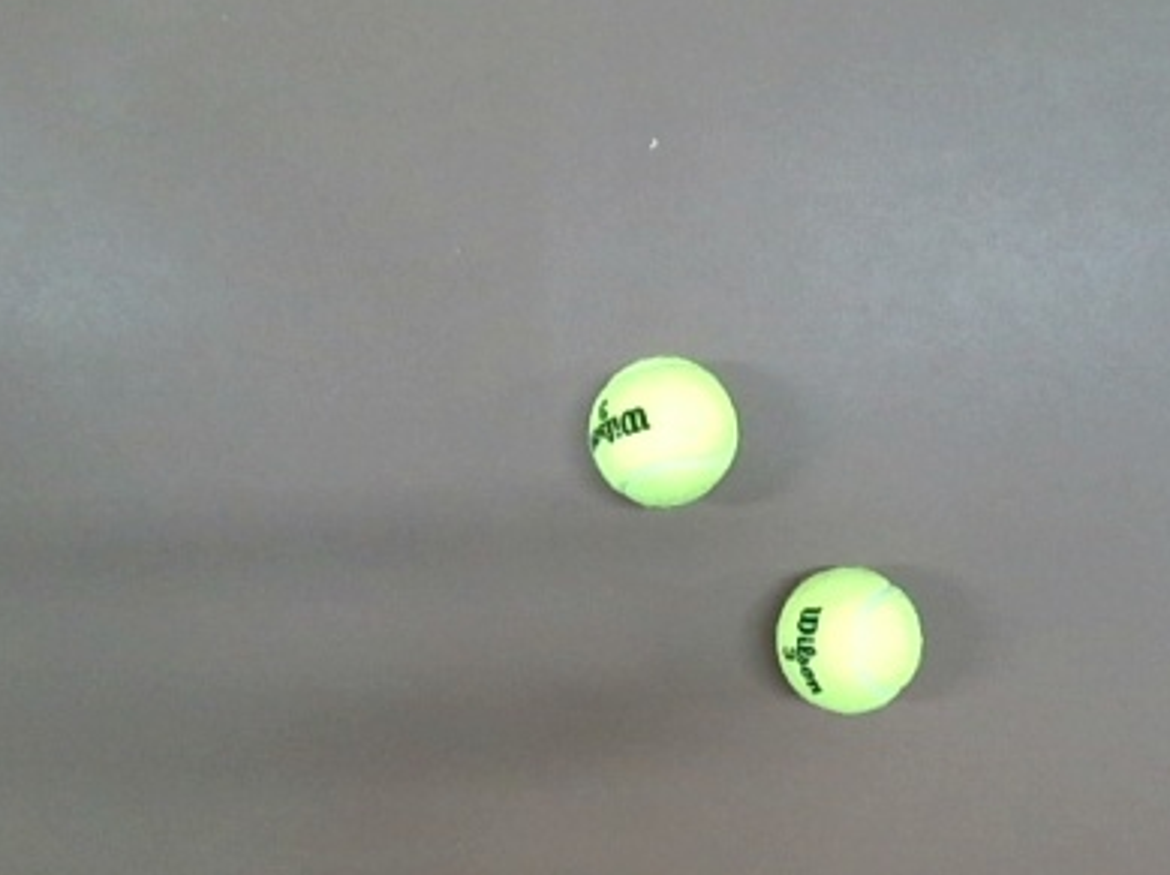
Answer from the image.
To grasp the yellow-green tennis ball near column 663, row 431, the gripper must open about 6.6 cm.
